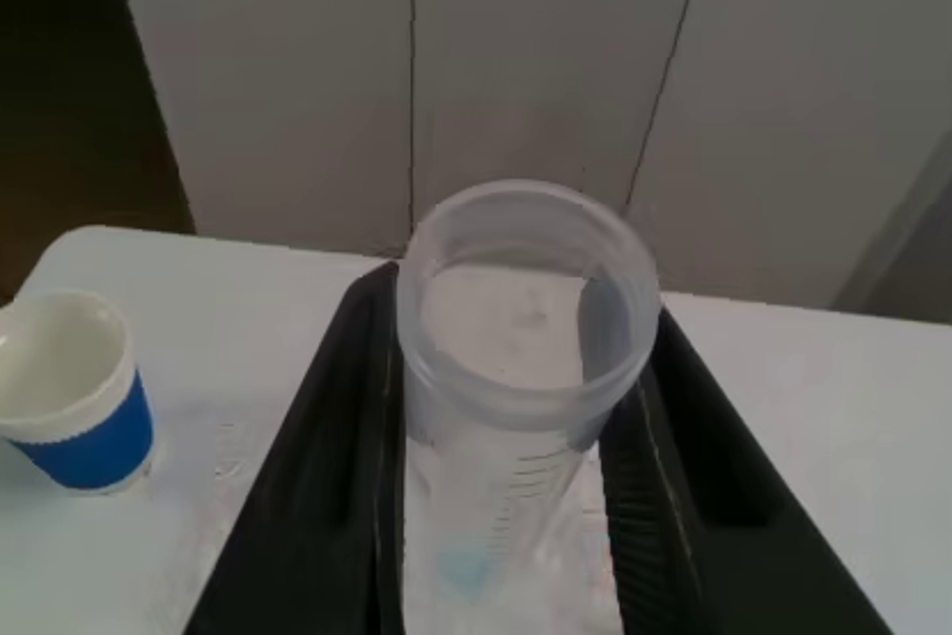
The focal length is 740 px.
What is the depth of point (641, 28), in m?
1.029
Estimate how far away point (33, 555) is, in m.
0.375
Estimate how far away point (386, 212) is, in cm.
139.2
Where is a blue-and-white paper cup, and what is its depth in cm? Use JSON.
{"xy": [58, 388], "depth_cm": 34.0}
